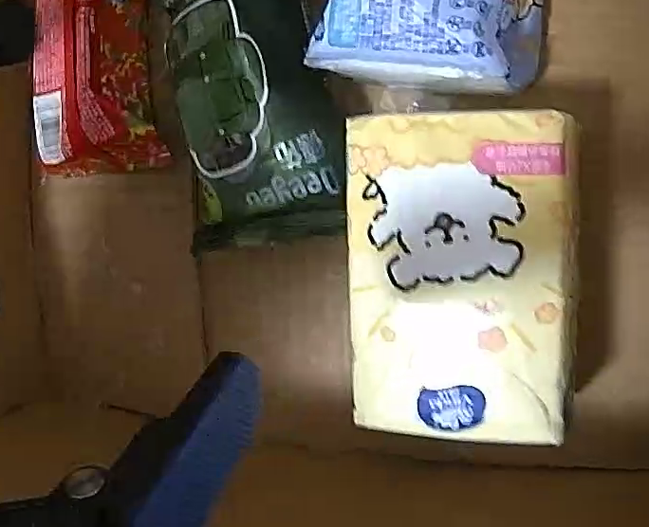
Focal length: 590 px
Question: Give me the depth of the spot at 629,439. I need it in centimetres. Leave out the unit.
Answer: 17.8

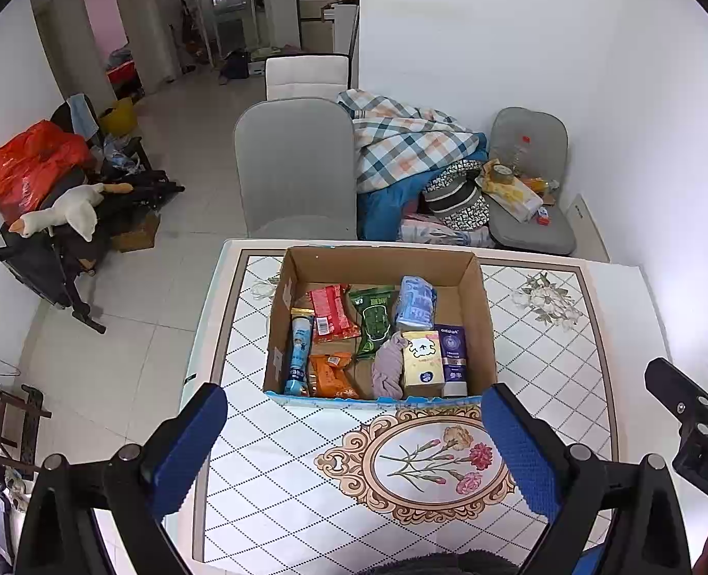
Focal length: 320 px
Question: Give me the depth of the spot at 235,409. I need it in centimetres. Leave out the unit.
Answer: 48.1

